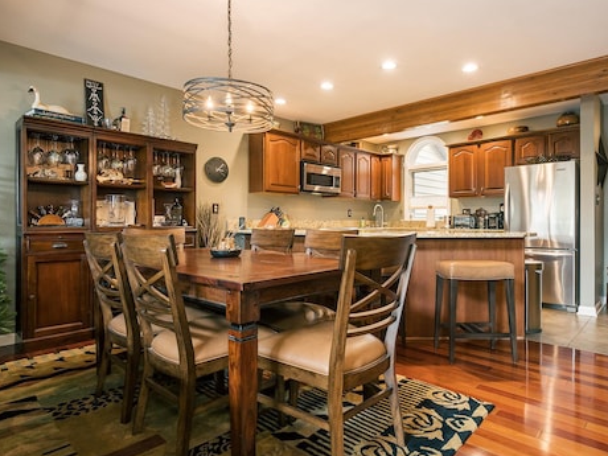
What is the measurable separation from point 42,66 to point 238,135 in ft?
6.86

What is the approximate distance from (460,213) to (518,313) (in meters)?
3.11

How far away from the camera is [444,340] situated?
3.34m

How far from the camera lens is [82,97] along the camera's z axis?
12.7ft

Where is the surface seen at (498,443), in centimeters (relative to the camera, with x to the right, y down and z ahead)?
(91, 100, 179)

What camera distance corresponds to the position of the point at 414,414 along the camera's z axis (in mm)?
2069

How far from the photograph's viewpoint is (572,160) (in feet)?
14.3

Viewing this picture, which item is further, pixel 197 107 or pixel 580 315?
pixel 580 315

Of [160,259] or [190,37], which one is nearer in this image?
[160,259]

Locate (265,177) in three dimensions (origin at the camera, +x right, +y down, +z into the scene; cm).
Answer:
(-48, -65, 502)

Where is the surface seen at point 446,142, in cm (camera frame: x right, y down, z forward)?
(240, -145, 634)

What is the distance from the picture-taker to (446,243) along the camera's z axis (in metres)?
3.34

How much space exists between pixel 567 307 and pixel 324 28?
13.4 ft

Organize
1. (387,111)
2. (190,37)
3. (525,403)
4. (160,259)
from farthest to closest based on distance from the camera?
(387,111) > (190,37) > (525,403) > (160,259)

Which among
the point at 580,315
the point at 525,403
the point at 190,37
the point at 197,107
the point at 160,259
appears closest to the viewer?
the point at 160,259

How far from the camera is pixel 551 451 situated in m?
1.71

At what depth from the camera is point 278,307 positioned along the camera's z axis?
2377 mm

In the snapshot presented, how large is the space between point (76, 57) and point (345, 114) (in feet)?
10.6

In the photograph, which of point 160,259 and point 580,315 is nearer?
point 160,259

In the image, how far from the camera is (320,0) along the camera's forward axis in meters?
2.63

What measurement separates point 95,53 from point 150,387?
312 centimetres

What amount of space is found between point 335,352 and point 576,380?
1989mm

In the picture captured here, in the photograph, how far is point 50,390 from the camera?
2.51 meters
